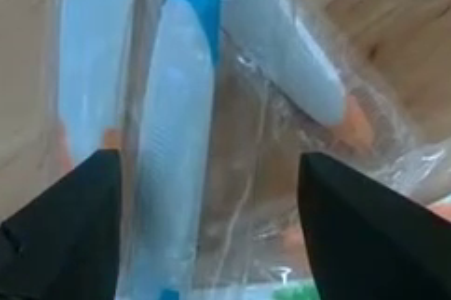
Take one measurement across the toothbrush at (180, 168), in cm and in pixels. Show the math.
Real size ≈ 1.4 cm
Edges: (136, 163), (206, 171)
Size in pixels = sqrt((206 - 136)^2 + (171 - 163)^2) = 70 px
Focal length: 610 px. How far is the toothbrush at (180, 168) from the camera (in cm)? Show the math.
Distance from the camera = focal length * real size / size in pixels = 610 * 1.4 / 70 = 12.2 cm
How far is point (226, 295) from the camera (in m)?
0.125
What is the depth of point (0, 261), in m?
0.065
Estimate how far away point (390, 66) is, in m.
0.127
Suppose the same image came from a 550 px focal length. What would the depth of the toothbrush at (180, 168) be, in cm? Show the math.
Distance from the camera = focal length * real size / size in pixels = 550 * 1.4 / 70 = 11.0 cm
